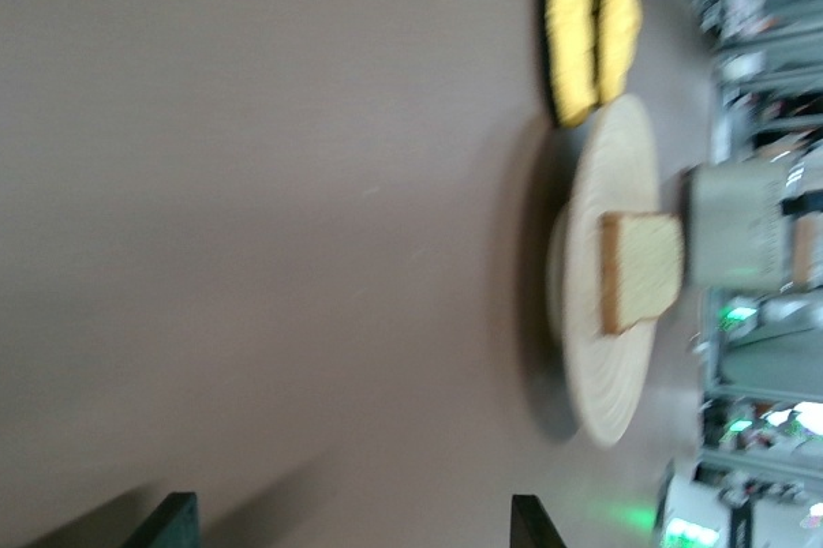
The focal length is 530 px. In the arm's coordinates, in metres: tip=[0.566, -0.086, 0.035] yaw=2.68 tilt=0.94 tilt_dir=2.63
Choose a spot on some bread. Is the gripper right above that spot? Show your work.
Bread: pixel (642, 243)
Where the gripper would land: (264, 469)
Offset right in the image ~ 0.362 m
Offset up in the image ~ 0.072 m
Image right, in the arm's axes = (cos(yaw), sin(yaw)) = (cos(2.68), sin(2.68)) = (-0.895, 0.445)
Image up, in the arm's axes = (-sin(yaw), cos(yaw)) = (-0.445, -0.895)
Move = offset right * image right + offset up * image up = 0.362 * (-0.895, 0.445) + 0.072 * (-0.445, -0.895) = (-0.356, 0.097) m
Target = tip + move = (0.566, -0.086) + (-0.356, 0.097) = (0.210, 0.011) m
Length of the move = sqrt((-0.356)**2 + 0.097**2) = 0.369 m
Lined up (within 0.02 m)? 0.369 >= 0.02, so no
